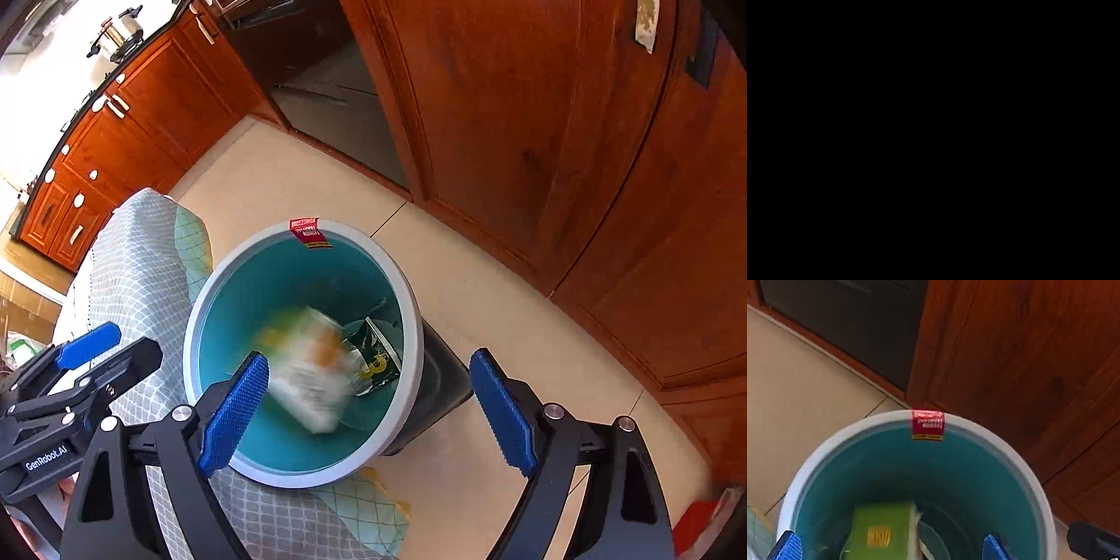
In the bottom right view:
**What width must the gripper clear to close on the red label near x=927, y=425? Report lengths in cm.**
3.2 centimeters

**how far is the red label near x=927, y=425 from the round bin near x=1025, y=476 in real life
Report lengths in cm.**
10.3 centimeters

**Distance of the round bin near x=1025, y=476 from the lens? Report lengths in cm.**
25.2 centimeters

